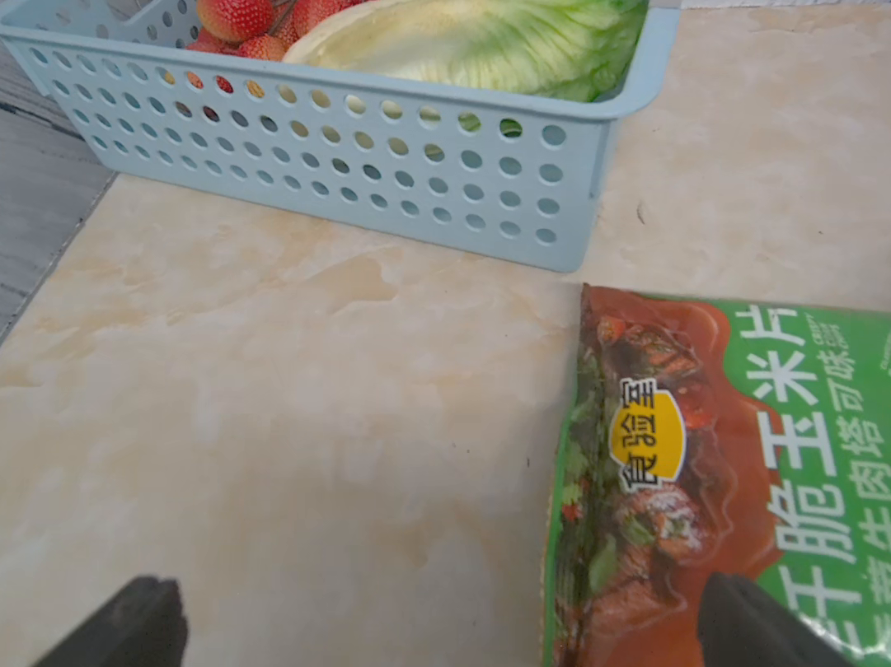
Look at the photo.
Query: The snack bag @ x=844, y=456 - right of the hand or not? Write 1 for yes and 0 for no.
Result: 1
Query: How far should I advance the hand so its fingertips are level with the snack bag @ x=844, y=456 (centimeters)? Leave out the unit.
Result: 4.4
